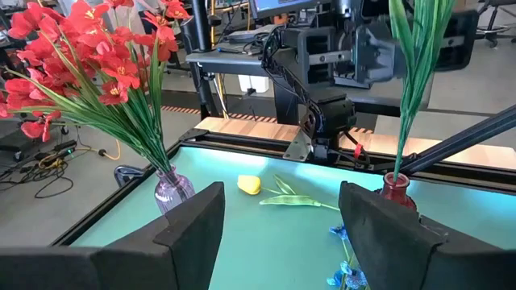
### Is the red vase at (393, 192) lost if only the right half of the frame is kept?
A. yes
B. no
B.

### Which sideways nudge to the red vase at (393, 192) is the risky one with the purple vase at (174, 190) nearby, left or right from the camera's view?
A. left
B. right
A.

